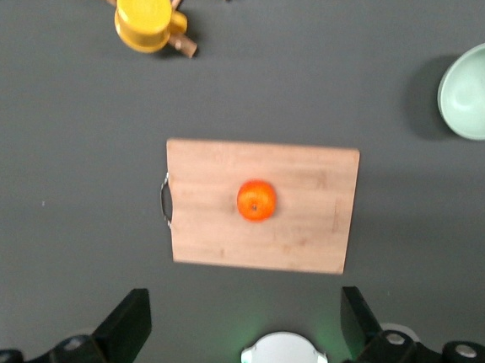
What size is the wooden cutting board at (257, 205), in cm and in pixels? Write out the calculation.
True span ≈ 32.3 cm
Opposite edges: (172, 200), (351, 212)
Span in pixels = √((351 − 172)² + (212 − 200)²) = 179 px
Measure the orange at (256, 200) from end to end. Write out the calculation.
True span ≈ 7.1 cm
Opposite edges: (256, 179), (256, 221)
Span in pixels = 221 − 179 = 42 px
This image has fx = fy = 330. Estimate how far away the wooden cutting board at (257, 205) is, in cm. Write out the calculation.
Depth = focal length × true span ÷ span in pixels = 330 × 32.3 ÷ 179 = 59.5 cm
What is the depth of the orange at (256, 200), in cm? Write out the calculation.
Depth = focal length × true span ÷ span in pixels = 330 × 7.1 ÷ 42 = 55.8 cm
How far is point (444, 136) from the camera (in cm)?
54.3
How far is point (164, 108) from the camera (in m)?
0.558
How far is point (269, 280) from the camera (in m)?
0.650
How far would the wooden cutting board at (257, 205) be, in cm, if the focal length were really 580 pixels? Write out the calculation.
Depth = focal length × true span ÷ span in pixels = 580 × 32.3 ÷ 179 = 104.7 cm
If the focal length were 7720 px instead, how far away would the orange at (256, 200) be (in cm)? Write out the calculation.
Depth = focal length × true span ÷ span in pixels = 7720 × 7.1 ÷ 42 = 1305.0 cm
